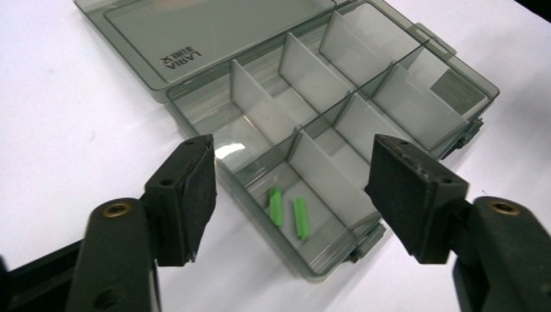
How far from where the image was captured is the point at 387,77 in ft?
0.688

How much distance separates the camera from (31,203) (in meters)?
0.160

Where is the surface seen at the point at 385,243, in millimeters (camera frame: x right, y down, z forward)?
(71, 57, 182)

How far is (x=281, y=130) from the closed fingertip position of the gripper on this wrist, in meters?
0.074

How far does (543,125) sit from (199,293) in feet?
1.061

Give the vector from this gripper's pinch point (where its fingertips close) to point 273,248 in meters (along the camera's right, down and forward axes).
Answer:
(-0.006, 0.060, 0.061)

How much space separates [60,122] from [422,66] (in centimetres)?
27.4

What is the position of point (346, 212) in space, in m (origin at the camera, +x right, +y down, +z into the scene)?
(0.043, 0.034, 0.172)

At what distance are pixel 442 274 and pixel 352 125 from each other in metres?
0.112

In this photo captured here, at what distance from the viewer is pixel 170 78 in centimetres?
18.9

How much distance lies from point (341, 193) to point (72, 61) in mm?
215

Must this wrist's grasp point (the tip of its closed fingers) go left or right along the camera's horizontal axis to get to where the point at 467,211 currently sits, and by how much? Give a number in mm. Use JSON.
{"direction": "right", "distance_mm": 46}

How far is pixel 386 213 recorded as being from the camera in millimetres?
97

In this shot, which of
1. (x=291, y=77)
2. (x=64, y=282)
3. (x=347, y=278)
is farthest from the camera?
(x=291, y=77)

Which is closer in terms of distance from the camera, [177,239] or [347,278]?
[177,239]

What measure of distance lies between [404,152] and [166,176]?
72mm

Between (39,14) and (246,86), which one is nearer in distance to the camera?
(246,86)

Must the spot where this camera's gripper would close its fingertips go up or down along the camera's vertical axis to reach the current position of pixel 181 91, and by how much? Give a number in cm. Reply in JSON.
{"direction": "up", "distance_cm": 3.4}

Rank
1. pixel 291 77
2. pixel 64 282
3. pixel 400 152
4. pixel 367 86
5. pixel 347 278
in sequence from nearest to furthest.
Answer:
pixel 64 282 → pixel 400 152 → pixel 347 278 → pixel 367 86 → pixel 291 77

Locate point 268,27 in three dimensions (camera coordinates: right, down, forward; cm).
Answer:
(-0.6, -11.3, 24.9)

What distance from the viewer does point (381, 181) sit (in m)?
0.098

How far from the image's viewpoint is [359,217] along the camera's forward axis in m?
0.164

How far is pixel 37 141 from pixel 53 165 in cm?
2.2

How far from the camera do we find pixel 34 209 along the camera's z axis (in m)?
0.159

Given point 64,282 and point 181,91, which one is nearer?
point 64,282

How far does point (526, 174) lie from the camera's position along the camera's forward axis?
227 mm

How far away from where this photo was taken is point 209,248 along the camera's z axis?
16.4cm
